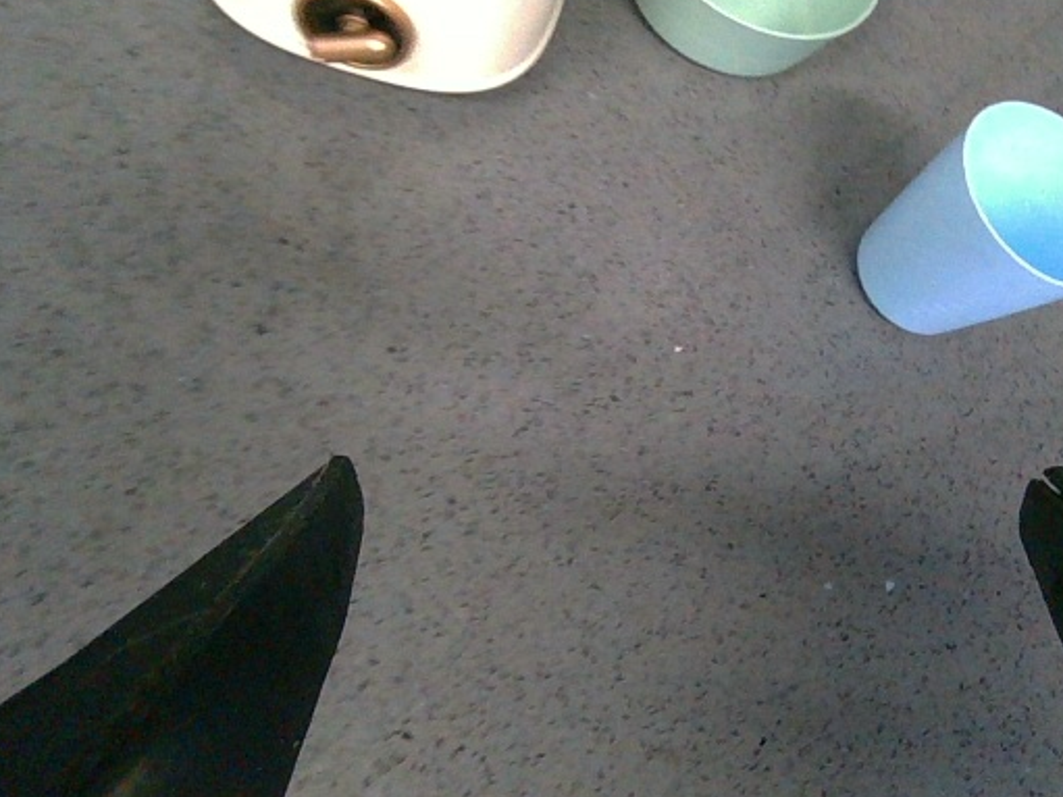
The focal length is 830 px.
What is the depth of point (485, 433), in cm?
28.4
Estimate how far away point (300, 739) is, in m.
0.087
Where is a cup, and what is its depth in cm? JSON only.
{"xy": [1016, 221], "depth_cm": 34.6}
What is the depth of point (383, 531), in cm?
26.1
